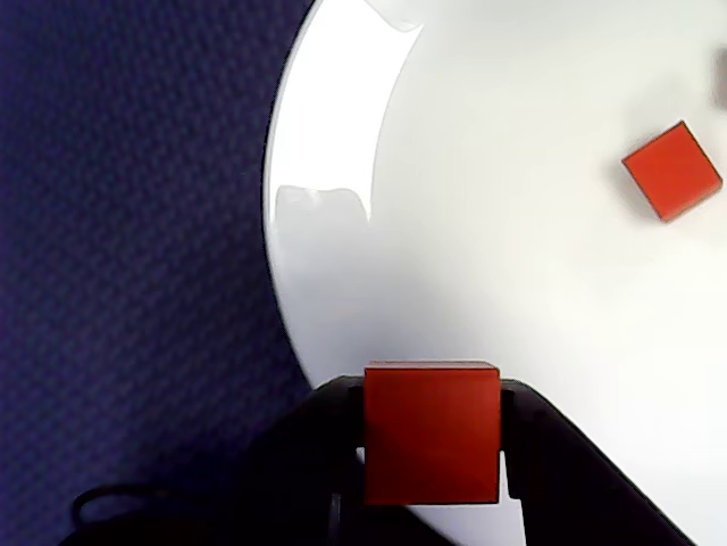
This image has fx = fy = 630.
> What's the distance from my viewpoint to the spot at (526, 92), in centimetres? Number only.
18.9
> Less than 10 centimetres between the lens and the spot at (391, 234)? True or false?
False
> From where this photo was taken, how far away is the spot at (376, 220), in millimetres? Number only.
199
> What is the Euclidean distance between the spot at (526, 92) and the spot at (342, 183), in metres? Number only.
0.066
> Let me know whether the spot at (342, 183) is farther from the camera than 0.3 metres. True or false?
False
